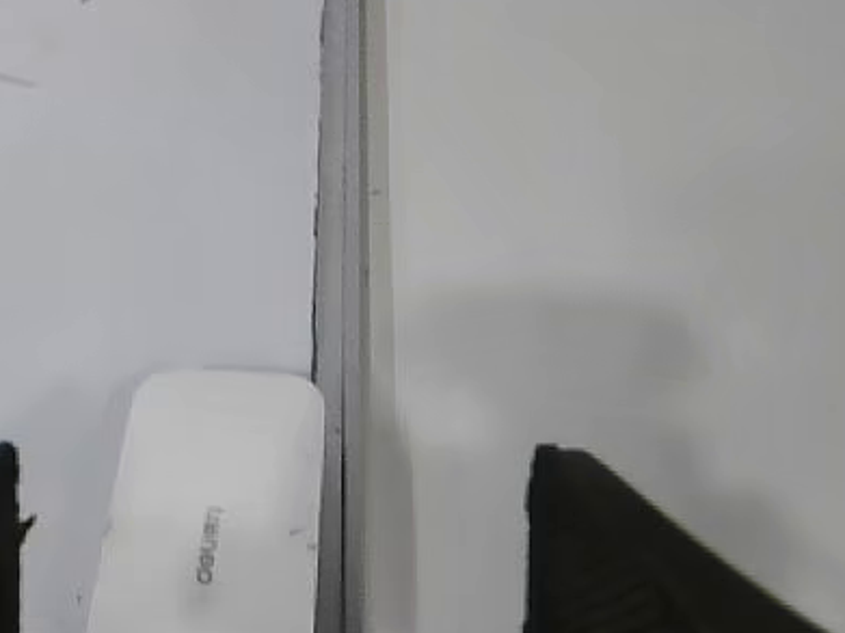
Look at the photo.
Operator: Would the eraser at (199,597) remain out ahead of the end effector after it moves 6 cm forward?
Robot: Yes
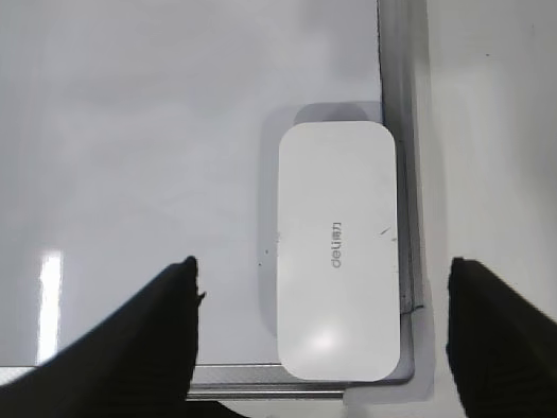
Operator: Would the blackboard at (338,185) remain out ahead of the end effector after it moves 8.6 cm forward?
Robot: Yes
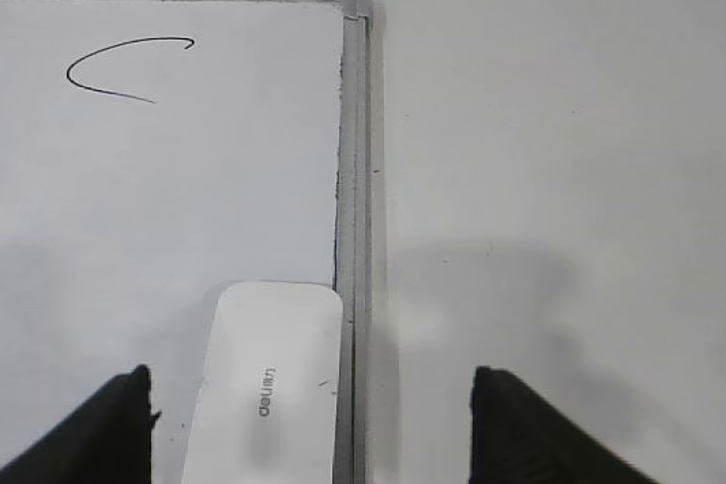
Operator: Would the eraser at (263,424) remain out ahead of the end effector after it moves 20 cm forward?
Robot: No
